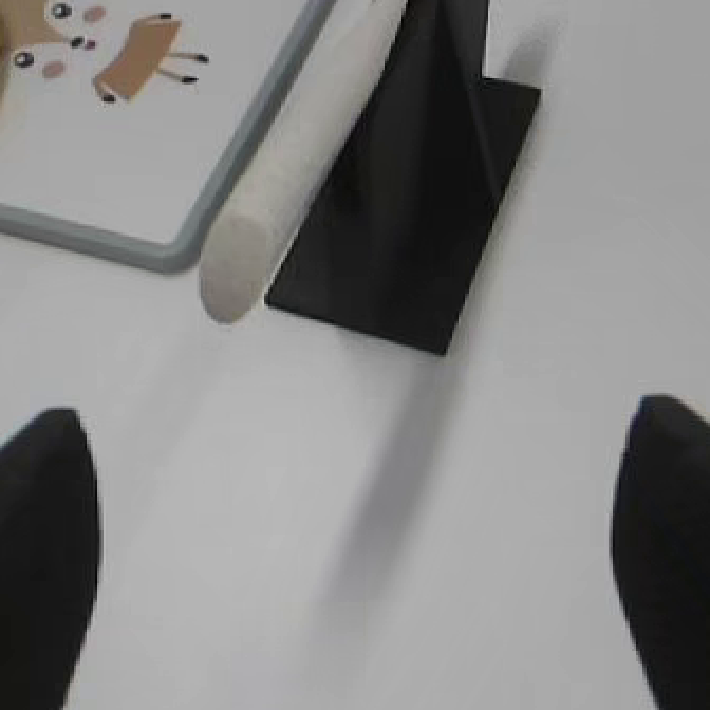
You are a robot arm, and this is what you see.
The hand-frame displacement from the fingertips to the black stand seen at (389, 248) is 15 millimetres to the right, 83 millimetres down and 265 millimetres forward.
